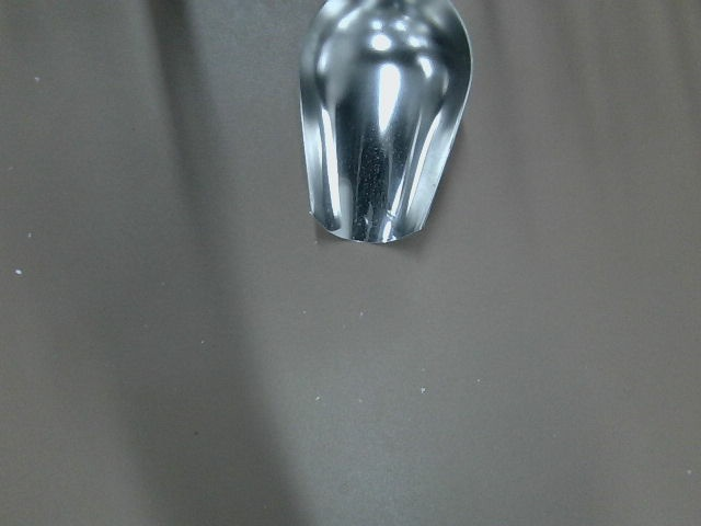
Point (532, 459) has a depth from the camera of 0.332 m.
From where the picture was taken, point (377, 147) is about 0.303 m away.
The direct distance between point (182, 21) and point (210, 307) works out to 0.179 m.
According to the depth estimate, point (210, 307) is 0.319 m from the camera.
